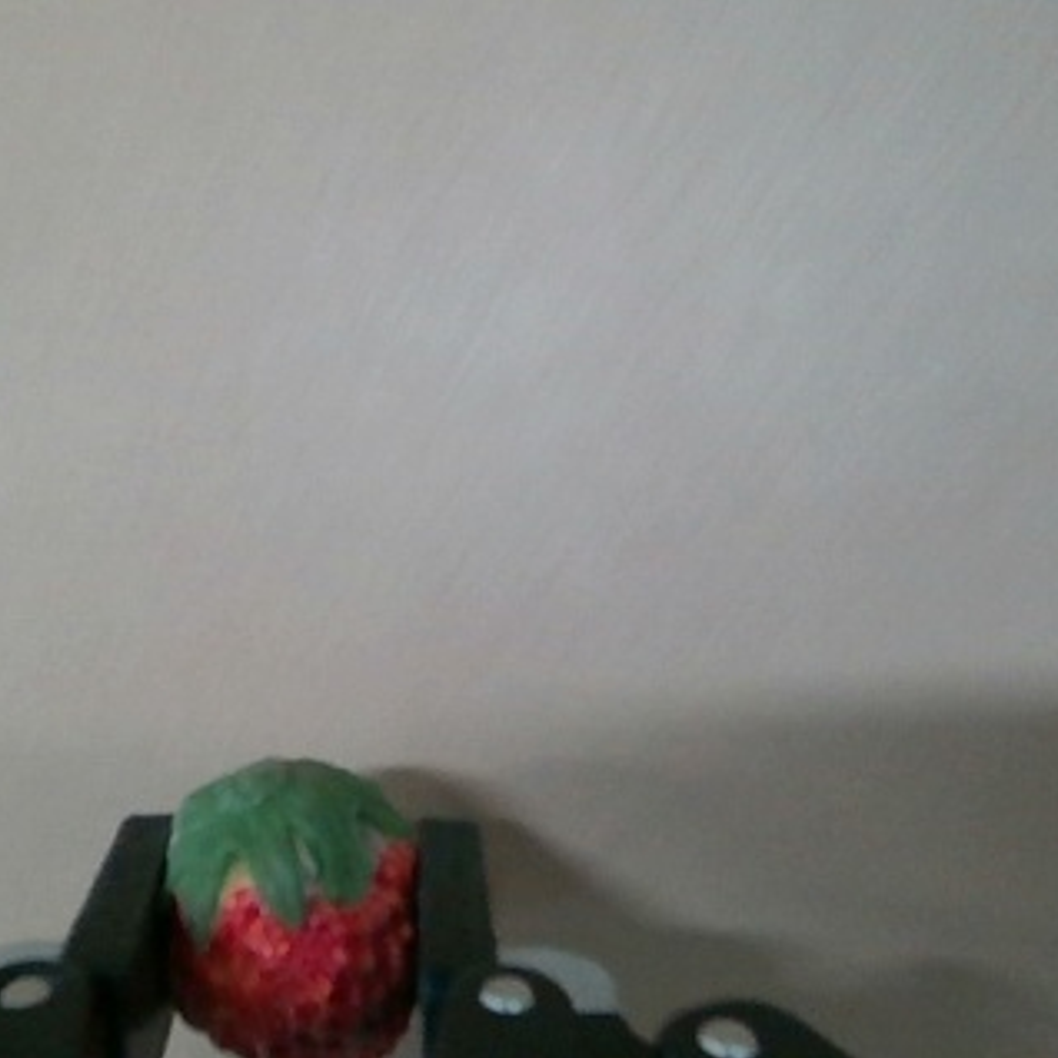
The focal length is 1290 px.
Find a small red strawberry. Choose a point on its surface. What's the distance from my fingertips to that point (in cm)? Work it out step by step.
Where the fingertips would meet: at (306, 896), depth ≈ 16.4 cm
Small red strawberry: at (287, 956), depth ≈ 13.3 cm
Ahead = object depth - fingertip depth = 13.3 - 16.4 = -3.1 cm
Right of the fingertips ≈ 0.0 cm
Down from the fingertips ≈ -0.5 cm
Total distance = sqrt(ahead^2 + right^2 + down^2) = sqrt((-3.1)^2 + 0.0^2 + (-0.5)^2) = 3.1 cm
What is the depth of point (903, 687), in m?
0.15
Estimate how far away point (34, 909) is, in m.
0.19
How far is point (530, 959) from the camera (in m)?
0.13
